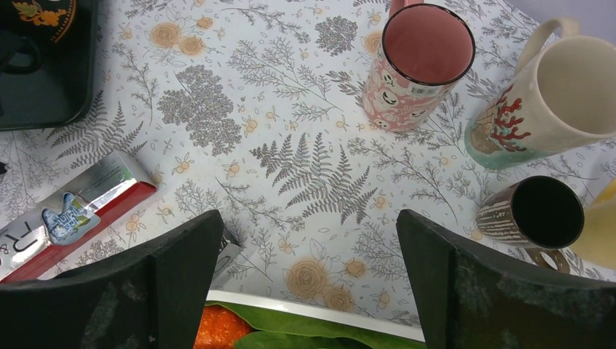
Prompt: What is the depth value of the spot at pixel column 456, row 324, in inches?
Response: 3.6 inches.

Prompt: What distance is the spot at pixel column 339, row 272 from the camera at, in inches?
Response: 13.9 inches.

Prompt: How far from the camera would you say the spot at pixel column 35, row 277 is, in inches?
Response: 13.5 inches.

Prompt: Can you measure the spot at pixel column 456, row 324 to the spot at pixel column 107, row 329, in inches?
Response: 3.6 inches.

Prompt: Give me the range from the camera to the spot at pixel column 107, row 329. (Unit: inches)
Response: 2.7 inches.

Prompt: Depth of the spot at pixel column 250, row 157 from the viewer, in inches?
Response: 15.0 inches.

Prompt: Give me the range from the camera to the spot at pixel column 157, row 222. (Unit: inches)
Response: 14.3 inches.

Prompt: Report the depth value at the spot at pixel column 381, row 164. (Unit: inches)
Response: 15.0 inches.

